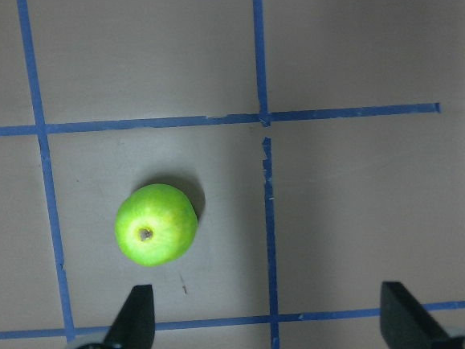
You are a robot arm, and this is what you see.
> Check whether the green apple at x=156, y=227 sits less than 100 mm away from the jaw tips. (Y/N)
N
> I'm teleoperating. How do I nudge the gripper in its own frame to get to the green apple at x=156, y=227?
90 mm left, then 31 mm down, then 191 mm forward
